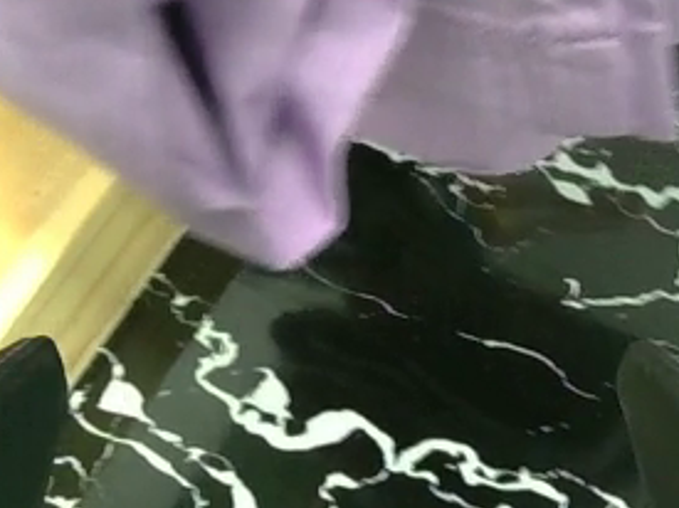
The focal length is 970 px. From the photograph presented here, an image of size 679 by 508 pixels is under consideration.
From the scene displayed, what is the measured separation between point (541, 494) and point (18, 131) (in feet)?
0.966

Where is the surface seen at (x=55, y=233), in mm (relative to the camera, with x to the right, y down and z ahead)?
(-105, -8, 359)

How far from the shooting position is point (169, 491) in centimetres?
35.5

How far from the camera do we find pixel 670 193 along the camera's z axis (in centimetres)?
35.4

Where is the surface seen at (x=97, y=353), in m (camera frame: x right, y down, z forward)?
(-0.098, 0.040, 0.393)

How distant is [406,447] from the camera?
0.337 meters

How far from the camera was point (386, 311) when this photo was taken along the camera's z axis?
0.364 meters

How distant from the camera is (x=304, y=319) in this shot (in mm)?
373

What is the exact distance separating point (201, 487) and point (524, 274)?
14.2 centimetres

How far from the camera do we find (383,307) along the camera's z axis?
0.366 m

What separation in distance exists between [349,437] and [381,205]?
96mm

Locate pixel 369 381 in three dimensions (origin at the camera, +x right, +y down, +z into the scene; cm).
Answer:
(1.1, 4.6, 35.3)

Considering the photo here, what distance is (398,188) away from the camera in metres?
0.389

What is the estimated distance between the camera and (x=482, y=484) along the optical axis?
1.062 feet

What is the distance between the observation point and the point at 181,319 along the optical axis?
389 millimetres
